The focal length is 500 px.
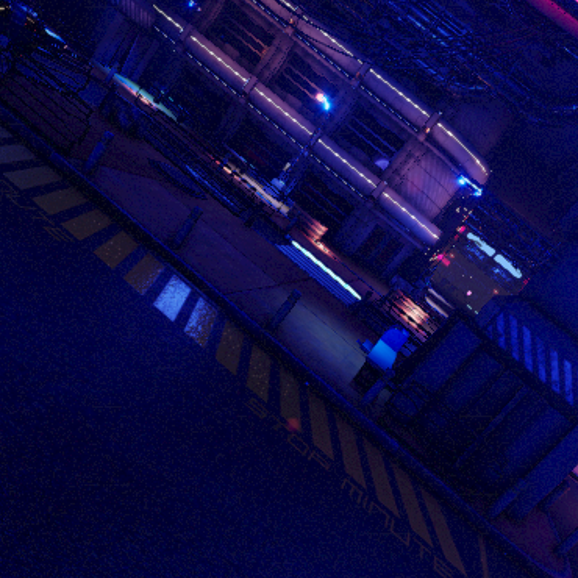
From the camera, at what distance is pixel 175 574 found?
4669 mm

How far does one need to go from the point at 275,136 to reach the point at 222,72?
4657mm

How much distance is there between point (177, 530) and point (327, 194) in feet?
89.2

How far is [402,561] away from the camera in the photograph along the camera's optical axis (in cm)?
701

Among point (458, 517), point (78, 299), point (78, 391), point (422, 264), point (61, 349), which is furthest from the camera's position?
point (422, 264)

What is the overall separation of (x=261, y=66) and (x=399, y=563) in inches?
1167

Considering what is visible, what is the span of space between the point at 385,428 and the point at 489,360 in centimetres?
288

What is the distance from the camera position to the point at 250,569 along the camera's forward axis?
5.23 m

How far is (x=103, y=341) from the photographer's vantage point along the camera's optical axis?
7.25m

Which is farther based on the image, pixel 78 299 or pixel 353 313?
pixel 353 313

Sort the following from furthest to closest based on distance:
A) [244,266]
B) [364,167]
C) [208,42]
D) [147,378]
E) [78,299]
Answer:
[208,42]
[364,167]
[244,266]
[78,299]
[147,378]

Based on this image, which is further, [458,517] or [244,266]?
[244,266]

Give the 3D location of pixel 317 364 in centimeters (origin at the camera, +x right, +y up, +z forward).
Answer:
(70, -174, 1121)

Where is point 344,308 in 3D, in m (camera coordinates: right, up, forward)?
(2.06, -0.74, 17.78)

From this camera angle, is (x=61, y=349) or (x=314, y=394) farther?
(x=314, y=394)

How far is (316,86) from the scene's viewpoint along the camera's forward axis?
100 feet

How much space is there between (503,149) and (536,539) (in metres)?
30.2

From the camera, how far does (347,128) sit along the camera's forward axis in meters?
30.2

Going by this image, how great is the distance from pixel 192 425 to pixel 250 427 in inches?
44.6

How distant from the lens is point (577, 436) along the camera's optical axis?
10192mm

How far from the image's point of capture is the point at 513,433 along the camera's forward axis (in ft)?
35.0

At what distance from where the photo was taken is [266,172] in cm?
3190

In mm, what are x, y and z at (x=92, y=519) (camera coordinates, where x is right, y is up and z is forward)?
(-1769, -2125, 4683)
